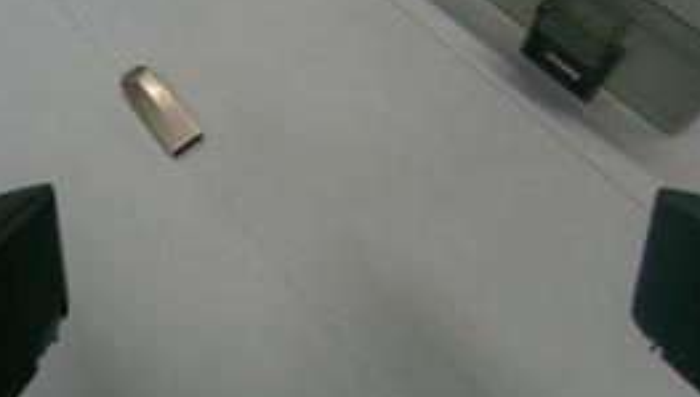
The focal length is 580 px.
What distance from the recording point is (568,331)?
0.542ft

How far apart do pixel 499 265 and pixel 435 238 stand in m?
0.019

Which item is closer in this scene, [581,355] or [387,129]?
[581,355]

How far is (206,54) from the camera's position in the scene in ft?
0.664

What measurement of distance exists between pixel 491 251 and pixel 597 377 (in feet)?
0.137

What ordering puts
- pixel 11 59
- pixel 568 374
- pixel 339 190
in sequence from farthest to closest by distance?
pixel 11 59 > pixel 339 190 > pixel 568 374

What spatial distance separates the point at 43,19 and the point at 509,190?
0.182 metres

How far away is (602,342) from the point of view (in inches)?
6.45

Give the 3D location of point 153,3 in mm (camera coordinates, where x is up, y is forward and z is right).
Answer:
(74, 212, -75)

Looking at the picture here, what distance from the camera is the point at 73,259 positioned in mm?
177

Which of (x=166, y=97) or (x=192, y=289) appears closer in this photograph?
(x=192, y=289)

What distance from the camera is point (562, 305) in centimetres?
16.8

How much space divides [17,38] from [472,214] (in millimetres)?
179

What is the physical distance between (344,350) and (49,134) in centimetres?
12.5

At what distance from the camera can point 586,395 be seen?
15.9 centimetres

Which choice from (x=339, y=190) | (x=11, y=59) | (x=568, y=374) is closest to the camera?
(x=568, y=374)

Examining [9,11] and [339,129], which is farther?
[9,11]

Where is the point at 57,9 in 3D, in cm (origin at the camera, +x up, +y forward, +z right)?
(7.4, 21.3, -11.4)

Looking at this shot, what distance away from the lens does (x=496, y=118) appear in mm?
189

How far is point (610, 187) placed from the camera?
0.179 meters

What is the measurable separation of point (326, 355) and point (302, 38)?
0.356ft

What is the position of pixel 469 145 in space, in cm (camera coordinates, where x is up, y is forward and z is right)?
(1.7, 18.6, 3.7)

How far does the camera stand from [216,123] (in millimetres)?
192
